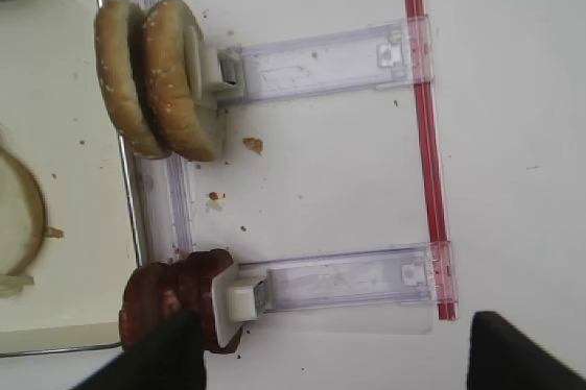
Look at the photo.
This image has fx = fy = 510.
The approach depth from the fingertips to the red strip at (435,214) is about 19cm.
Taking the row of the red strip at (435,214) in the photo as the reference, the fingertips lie below it.
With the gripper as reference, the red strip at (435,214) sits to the right.
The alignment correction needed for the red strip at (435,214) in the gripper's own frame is 6cm to the right and 4cm down.
